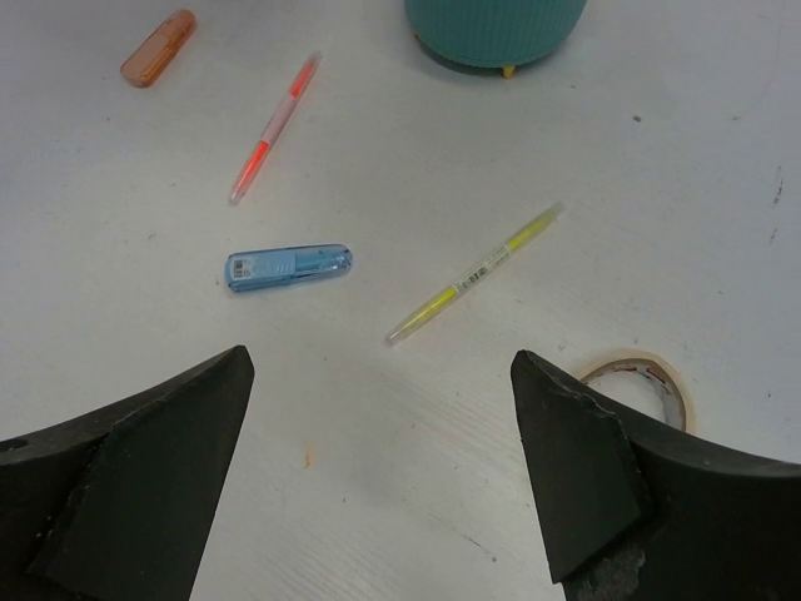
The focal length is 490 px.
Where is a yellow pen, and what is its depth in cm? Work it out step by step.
Position in the image: (543, 219)
Edges: (387, 342), (562, 206)
Apparent span = √((562 − 387)² + (342 − 206)²) = 222 px
True span ≈ 15.9 cm
Depth = focal length × true span ÷ apparent span = 490 × 15.9 ÷ 222 = 35.1 cm
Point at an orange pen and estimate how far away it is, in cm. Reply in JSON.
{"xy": [288, 105], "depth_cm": 38.9}
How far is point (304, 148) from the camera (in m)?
0.379
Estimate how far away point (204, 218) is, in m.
0.360
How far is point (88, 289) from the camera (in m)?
0.344
